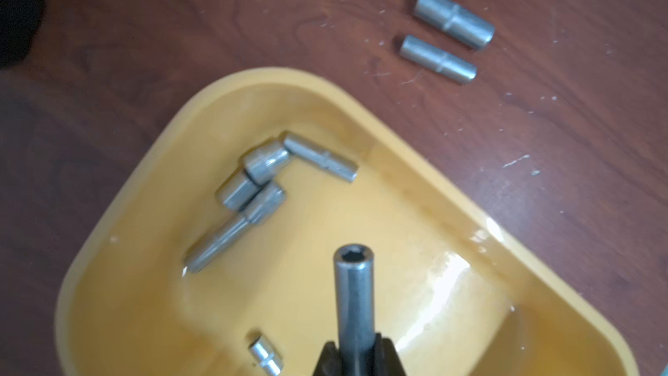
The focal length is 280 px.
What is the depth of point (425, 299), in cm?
18.5
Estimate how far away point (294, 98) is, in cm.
13.2
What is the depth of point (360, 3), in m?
0.174
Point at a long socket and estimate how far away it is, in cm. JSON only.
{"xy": [353, 259], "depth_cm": 8.0}
